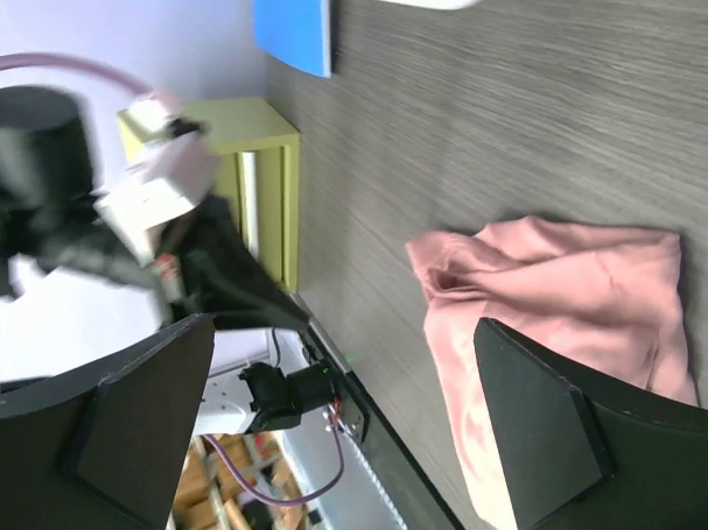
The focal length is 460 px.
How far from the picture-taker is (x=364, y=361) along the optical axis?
0.584 meters

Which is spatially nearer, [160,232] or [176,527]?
[160,232]

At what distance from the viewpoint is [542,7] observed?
0.827 feet

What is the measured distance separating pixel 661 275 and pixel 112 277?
1.033ft

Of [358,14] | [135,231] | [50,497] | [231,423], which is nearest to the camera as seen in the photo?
[50,497]

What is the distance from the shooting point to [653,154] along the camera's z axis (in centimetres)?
22.0

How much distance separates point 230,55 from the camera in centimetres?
66.2

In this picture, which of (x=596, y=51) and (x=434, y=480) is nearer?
(x=596, y=51)

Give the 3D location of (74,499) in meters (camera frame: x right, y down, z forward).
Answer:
(-0.046, 0.039, 0.074)

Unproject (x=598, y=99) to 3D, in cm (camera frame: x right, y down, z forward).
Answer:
(12.8, -8.6, 23.7)

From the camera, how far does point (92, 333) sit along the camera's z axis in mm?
809

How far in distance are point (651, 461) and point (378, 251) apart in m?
0.423

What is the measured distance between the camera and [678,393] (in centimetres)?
22.7

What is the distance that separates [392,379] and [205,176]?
0.354 m

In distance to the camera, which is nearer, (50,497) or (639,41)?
(50,497)

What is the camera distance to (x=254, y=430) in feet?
1.954

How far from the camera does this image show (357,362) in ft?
1.983

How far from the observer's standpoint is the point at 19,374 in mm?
783

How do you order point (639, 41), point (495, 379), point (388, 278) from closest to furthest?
1. point (495, 379)
2. point (639, 41)
3. point (388, 278)

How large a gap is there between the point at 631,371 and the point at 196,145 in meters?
0.248

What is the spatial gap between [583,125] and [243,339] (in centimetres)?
85.7

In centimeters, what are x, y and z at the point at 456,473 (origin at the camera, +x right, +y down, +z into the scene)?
(10.2, 20.8, 45.3)

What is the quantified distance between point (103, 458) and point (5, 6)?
65.0cm
